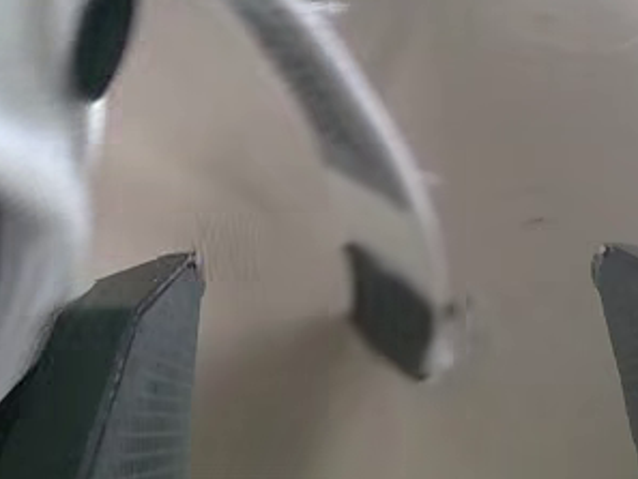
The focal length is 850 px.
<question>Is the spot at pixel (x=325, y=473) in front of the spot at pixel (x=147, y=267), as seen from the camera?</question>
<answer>nope</answer>
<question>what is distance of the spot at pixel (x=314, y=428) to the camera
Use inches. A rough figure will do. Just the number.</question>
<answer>6</answer>
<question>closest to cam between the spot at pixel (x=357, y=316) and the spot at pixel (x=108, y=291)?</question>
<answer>spot at pixel (x=108, y=291)</answer>
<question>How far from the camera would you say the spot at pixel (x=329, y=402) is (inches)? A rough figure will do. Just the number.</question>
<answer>6</answer>
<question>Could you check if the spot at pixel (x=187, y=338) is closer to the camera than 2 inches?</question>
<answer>nope</answer>
